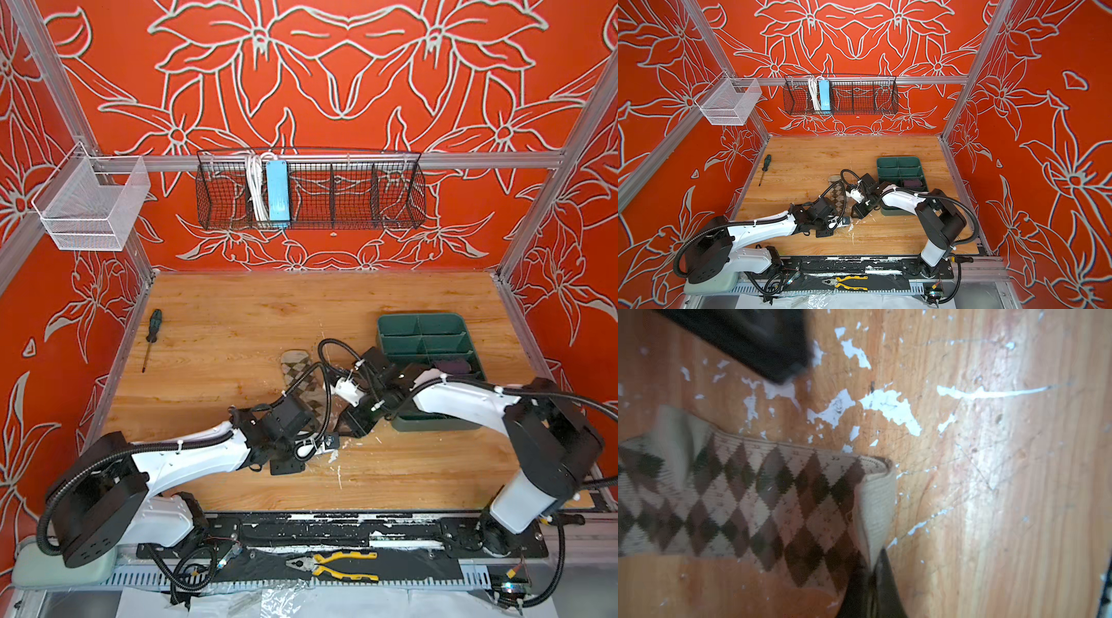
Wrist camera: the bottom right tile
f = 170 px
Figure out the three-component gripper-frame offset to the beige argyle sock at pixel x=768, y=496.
6.6 cm to the left, 1.5 cm up, 3.1 cm forward

